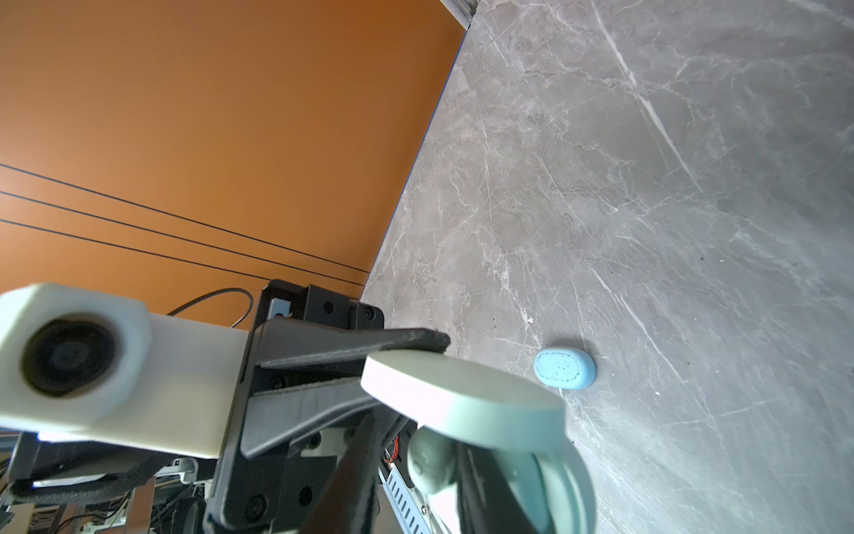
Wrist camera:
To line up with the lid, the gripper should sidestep right.
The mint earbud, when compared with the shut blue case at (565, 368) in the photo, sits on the left.
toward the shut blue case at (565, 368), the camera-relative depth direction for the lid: farther
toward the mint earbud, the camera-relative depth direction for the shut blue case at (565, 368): closer
